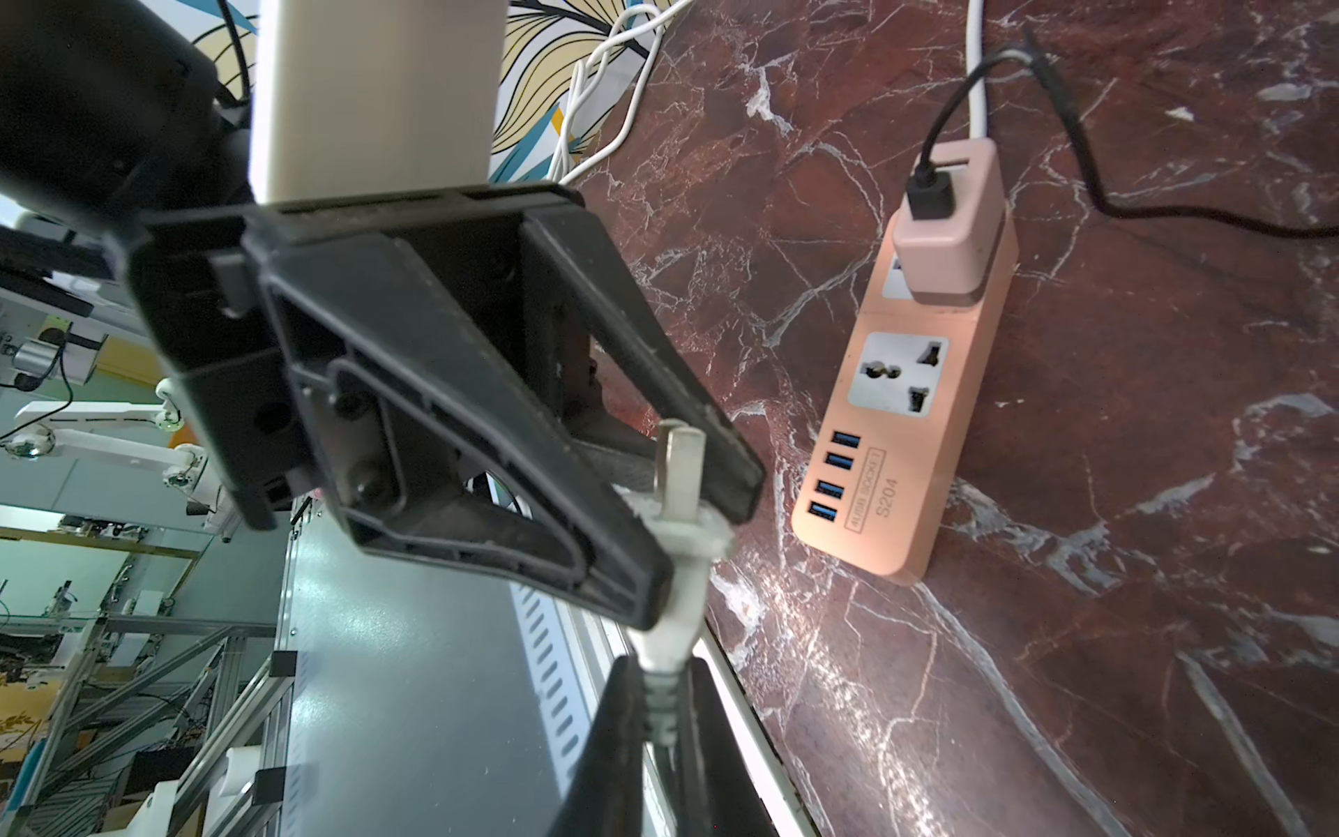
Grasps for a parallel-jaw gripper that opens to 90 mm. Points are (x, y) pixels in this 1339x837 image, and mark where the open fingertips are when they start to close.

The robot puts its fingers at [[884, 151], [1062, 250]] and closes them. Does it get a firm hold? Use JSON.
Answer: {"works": true}

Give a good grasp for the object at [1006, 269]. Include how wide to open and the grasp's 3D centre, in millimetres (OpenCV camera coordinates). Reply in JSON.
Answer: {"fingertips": [[838, 354], [1011, 438]], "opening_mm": 86, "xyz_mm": [119, -9, 219]}

